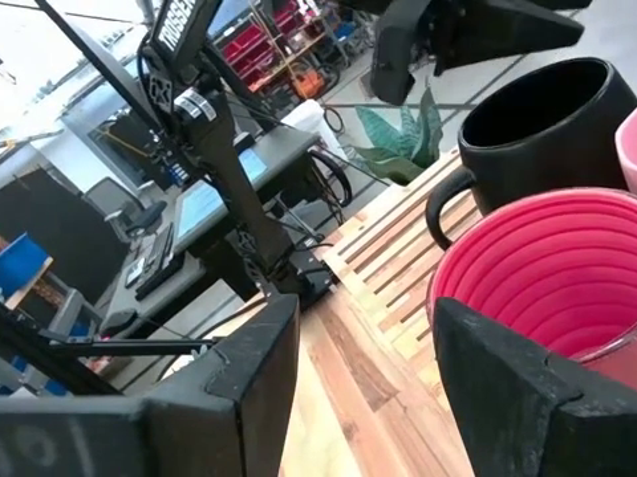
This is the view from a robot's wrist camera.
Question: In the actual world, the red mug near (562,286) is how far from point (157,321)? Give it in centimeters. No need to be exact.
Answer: 108 centimeters

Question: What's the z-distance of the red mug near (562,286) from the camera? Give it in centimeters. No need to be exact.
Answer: 19 centimeters

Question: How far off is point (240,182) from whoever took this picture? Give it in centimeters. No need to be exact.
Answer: 64 centimeters

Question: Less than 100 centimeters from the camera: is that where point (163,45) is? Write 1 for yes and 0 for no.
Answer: 1

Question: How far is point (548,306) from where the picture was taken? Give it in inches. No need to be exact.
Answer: 8 inches

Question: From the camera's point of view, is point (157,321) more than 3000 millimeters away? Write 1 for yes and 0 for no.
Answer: 0

